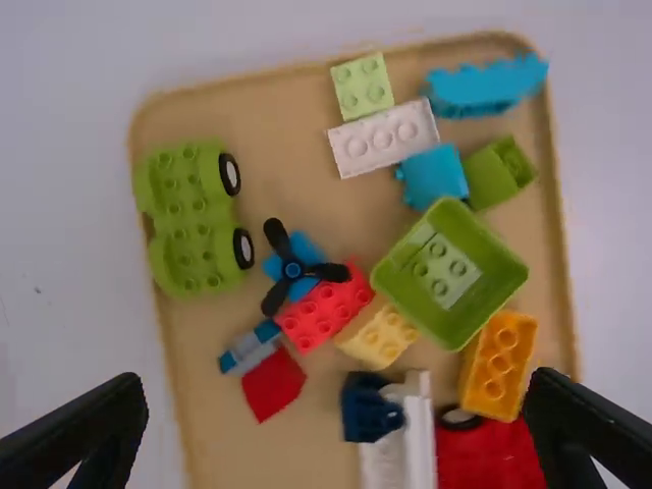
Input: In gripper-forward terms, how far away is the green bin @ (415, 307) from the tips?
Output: About 12.2 centimetres, forward only.
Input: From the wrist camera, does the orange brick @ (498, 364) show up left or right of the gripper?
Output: Right for the orange brick @ (498, 364).
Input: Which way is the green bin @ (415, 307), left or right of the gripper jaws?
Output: Looks like right.
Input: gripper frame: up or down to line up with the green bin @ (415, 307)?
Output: Move the gripper down.
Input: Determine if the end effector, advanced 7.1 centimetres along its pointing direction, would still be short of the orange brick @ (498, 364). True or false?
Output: True.
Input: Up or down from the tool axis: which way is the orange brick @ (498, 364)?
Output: You'd move down.
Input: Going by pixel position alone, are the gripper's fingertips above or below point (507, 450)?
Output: In the image, the gripper's fingertips are above point (507, 450).
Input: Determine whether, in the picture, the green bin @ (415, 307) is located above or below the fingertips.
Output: In the picture, the green bin @ (415, 307) is above the fingertips.
